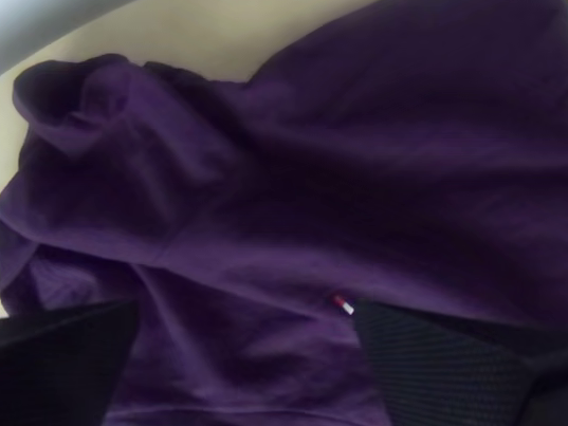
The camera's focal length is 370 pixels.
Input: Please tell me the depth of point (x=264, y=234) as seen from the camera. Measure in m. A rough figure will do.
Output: 0.17
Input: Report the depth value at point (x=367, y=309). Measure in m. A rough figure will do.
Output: 0.10
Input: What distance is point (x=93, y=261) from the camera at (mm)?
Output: 168
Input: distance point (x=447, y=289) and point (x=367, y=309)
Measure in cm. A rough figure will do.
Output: 11
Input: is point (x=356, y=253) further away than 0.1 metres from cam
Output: yes
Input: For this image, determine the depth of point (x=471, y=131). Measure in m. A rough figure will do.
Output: 0.21
